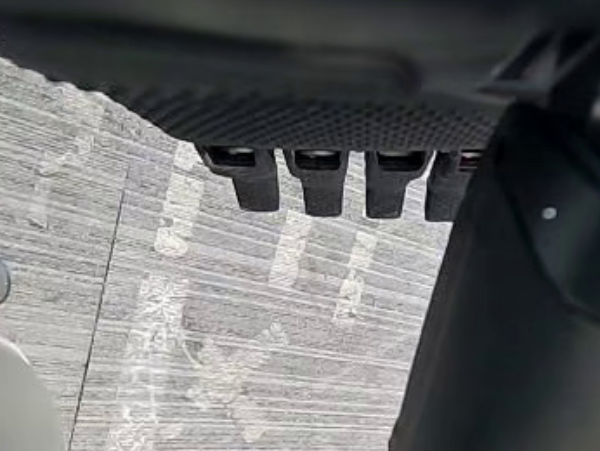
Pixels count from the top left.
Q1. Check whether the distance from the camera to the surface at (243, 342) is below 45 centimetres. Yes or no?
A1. no

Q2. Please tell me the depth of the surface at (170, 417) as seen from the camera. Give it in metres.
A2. 0.631 metres

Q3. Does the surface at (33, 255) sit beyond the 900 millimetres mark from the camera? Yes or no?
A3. no

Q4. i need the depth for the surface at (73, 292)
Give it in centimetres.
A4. 55.7 centimetres

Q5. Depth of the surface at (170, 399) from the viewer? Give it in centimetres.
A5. 62.9 centimetres

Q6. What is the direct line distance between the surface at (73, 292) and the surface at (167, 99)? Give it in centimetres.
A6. 53.6 centimetres

